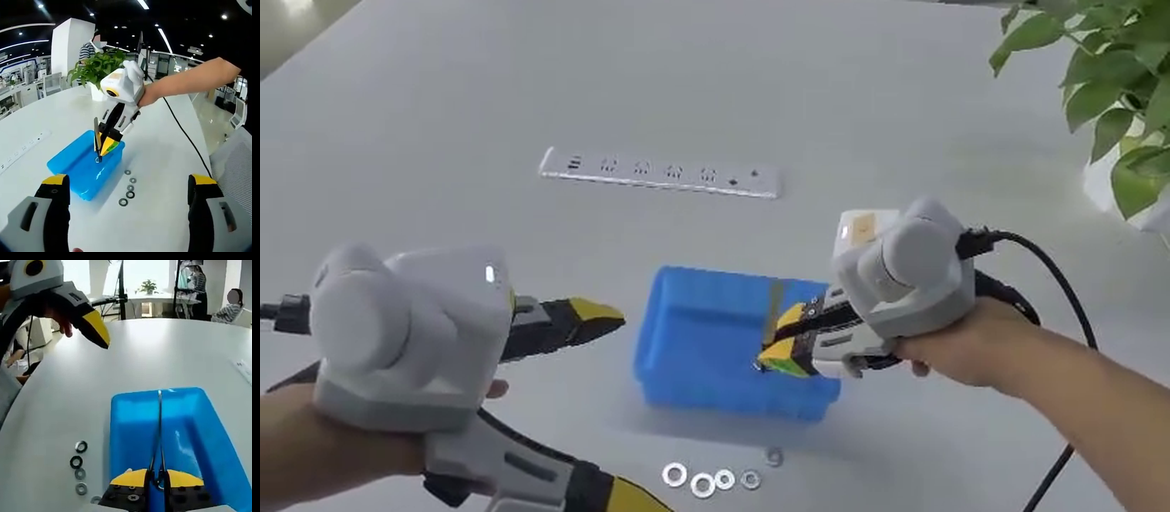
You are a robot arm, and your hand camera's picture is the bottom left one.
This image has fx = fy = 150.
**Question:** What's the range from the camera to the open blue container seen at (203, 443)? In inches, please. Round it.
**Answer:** About 6 in.

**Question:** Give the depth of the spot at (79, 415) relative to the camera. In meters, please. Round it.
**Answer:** About 0.24 m.

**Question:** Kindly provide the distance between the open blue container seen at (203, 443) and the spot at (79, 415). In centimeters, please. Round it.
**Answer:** About 20 cm.

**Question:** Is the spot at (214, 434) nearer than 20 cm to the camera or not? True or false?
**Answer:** True.

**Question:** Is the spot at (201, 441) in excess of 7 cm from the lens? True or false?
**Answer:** True.

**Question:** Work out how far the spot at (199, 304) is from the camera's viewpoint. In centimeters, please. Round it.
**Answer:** About 189 cm.

